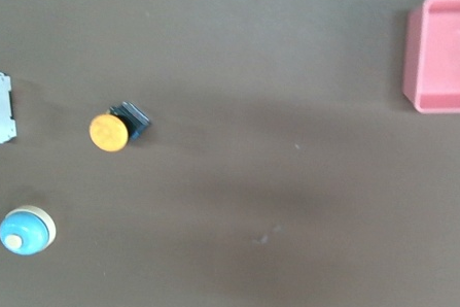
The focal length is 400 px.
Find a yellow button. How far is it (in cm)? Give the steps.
Position in the image: (107, 130)
Endpoints: (94, 118), (122, 147)
Size in pixels = sqrt((122 - 94)^2 + (147 - 118)^2) = 40 px
Real size: about 4.0 cm
Depth = focal length * real size / size in pixels = 400 * 4.0 / 40 = 40.0 cm
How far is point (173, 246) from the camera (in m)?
0.54
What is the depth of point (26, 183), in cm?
51.7
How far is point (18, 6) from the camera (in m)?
0.44
